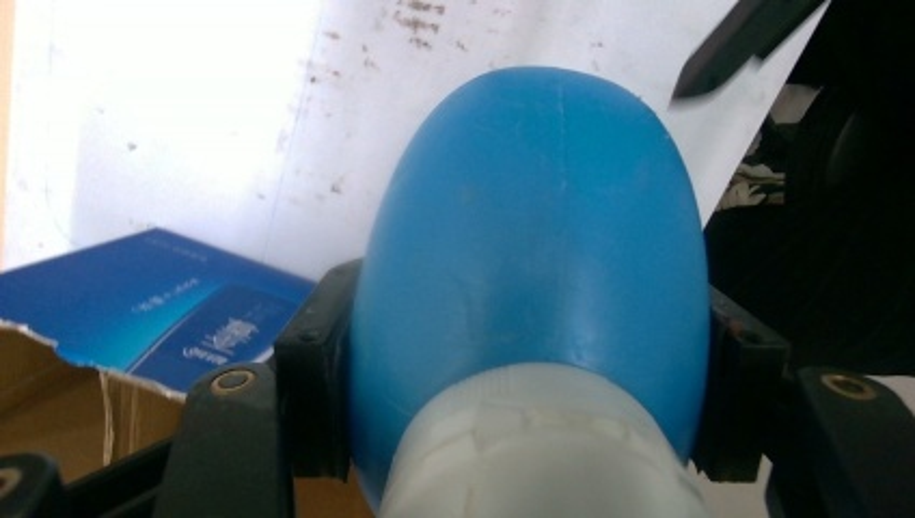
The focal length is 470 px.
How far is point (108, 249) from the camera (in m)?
0.31
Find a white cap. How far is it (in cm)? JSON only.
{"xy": [536, 443], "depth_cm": 5.1}
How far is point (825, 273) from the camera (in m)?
0.45
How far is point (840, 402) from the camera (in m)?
0.06
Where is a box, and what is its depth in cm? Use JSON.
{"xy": [149, 307], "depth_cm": 26.3}
